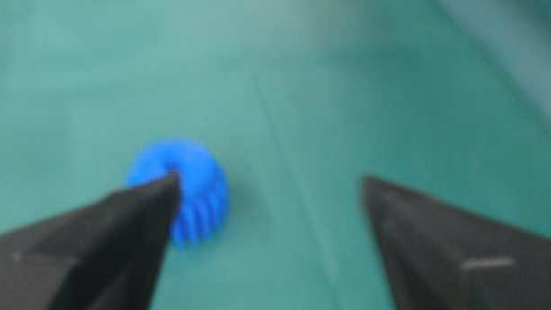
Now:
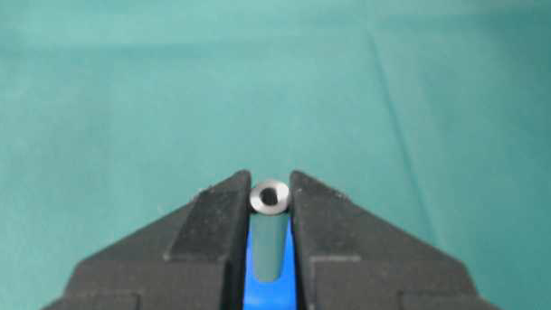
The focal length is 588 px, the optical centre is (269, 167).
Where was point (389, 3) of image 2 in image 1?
[263, 47]
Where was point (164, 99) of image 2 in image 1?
[107, 113]
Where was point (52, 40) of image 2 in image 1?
[24, 84]
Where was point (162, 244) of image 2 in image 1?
on the gripper
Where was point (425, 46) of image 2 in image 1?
[288, 70]
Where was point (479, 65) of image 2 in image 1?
[324, 79]
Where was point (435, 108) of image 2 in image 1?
[294, 105]
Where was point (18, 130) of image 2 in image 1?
[3, 138]
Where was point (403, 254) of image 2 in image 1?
on the gripper
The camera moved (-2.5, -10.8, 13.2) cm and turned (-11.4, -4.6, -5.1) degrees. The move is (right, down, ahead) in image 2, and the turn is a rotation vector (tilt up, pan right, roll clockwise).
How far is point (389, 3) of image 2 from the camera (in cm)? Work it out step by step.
Match in image 1: (263, 47)
Lens distortion: small
Without the rotation = (263, 47) rotated by (11.4, 4.6, 5.1) degrees = (328, -80)
Parallax in y = -80 − 3 = -83 px
Pixels from centre = -80 − 167 = -247 px
Depth = (focal length × move down − pixels from centre × move ahead) ÷ parallax = (588 × (-10.8) − (-247) × 13.2) ÷ (-83) = (-6350.4 − (-3260.4)) ÷ (-83) = -3090 ÷ (-83) = 37.2 cm
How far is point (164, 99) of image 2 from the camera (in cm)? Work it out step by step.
Match in image 1: (107, 113)
Lens distortion: small
Without the rotation = (107, 113) rotated by (11.4, 4.6, 5.1) degrees = (162, -19)
Parallax in y = -19 − 99 = -118 px
Pixels from centre = -19 − 167 = -186 px
Depth = (focal length × move down − pixels from centre × move ahead) ÷ parallax = (588 × (-10.8) − (-186) × 13.2) ÷ (-118) = (-6350.4 − (-2455.2)) ÷ (-118) = -3895.2 ÷ (-118) = 33.0 cm
